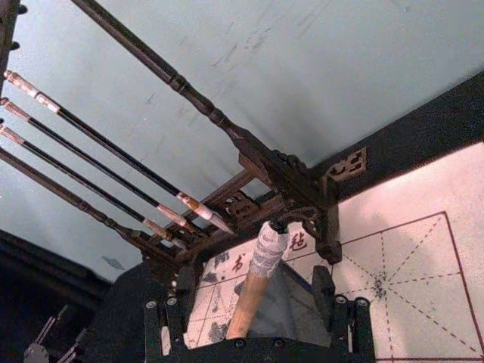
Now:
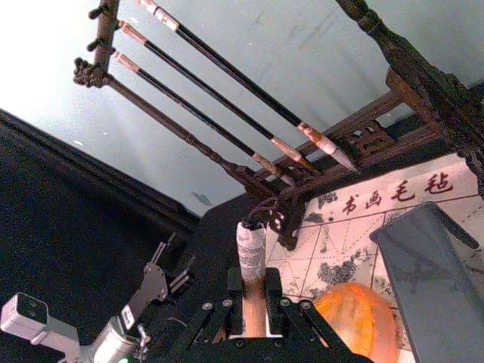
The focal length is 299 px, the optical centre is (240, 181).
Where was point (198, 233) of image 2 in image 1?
[107, 300]
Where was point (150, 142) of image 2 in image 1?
[53, 205]
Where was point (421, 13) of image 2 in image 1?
[275, 106]
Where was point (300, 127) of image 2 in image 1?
[179, 196]
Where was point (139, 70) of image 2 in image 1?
[24, 142]
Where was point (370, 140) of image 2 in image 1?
[241, 206]
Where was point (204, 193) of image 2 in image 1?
[114, 256]
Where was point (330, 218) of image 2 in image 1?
[223, 277]
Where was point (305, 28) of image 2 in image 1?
[190, 110]
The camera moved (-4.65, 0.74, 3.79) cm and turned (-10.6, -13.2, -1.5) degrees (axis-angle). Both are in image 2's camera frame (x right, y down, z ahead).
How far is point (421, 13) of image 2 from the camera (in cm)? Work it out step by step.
Match in image 1: (275, 106)
Lens distortion: small
Corrected for the turn = (275, 106) rotated by (10.6, 13.2, 1.5) degrees = (357, 39)
Shift in x = 357 - 421 = -64 px
Pixels from centre = 357 - 240 = 117 px
Depth = (focal length * move right - pixels from centre * move ahead) / shift = (299 * (-4.65) - 117 * 3.79) / (-64) = (-1390.35 - 443.43) / (-64) = -1833.78 / (-64) = 28.7 cm
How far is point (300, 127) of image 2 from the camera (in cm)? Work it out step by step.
Match in image 1: (179, 196)
Lens distortion: small
Corrected for the turn = (179, 196) rotated by (10.6, 13.2, 1.5) degrees = (249, 140)
Shift in x = 249 - 300 = -51 px
Pixels from centre = 249 - 240 = 9 px
Depth = (focal length * move right - pixels from centre * move ahead) / shift = (299 * (-4.65) - 9 * 3.79) / (-51) = (-1390.35 - 34.11) / (-51) = -1424.46 / (-51) = 27.9 cm
